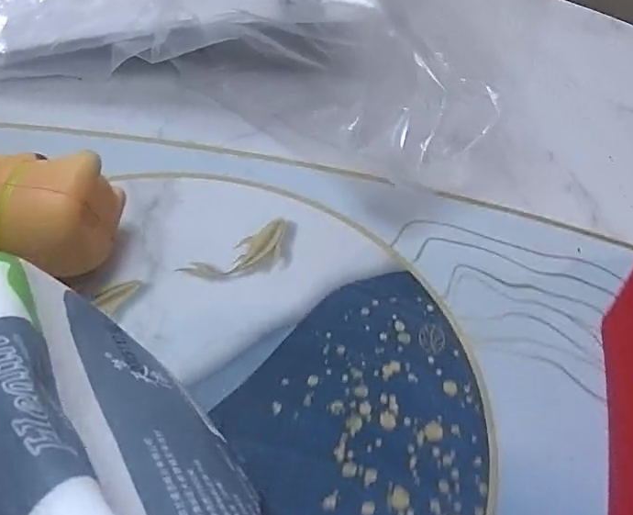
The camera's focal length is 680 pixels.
[INFO] the spot at pixel <445, 53> camera distance (m): 0.279
[INFO] the spot at pixel <430, 426> depth estimate (m): 0.233
[INFO] the spot at pixel <334, 352> z-depth (m): 0.250
[INFO] the spot at pixel <270, 103>/the spot at pixel <427, 303> farther from lens: spot at pixel <270, 103>
